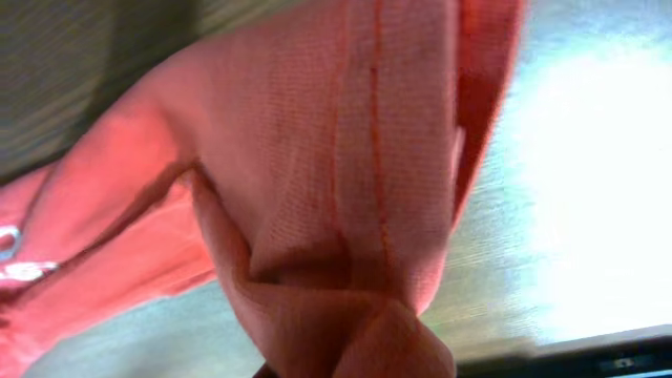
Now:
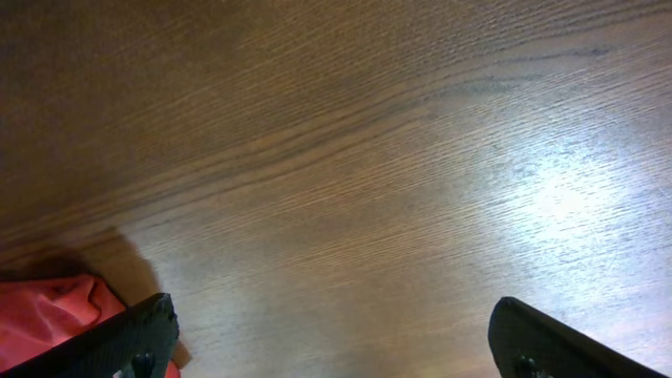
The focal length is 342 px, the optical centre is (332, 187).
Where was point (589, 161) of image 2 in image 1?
[608, 36]
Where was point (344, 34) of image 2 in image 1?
out of view
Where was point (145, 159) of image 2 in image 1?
[50, 74]
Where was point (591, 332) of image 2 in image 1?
[608, 272]
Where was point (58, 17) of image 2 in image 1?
out of view
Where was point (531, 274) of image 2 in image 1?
[531, 202]
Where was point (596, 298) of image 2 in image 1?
[615, 231]
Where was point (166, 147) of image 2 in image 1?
[69, 57]
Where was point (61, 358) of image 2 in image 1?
on the gripper
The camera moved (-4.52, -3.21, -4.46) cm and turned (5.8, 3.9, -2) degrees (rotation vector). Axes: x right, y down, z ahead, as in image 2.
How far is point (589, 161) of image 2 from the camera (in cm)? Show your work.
Same point in image 1: (608, 36)
Lens distortion: small
With the camera's turn undone = (608, 36) rotated by (-5.8, -3.9, 2) degrees = (567, 90)
Disparity in y = 90 − 161 = -71 px
Pixels from centre = 90 − 187 = -97 px
Depth = (focal length × move down − pixels from centre × move ahead) / disparity = (342 × (-3.21) − (-97) × (-4.46)) / (-71) = (-1097.82 − 432.62) / (-71) = -1530.44 / (-71) = 21.6 cm
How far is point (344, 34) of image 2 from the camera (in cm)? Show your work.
Same point in image 1: out of view, so can't triangulate
Estimated depth ≈ 19.1 cm
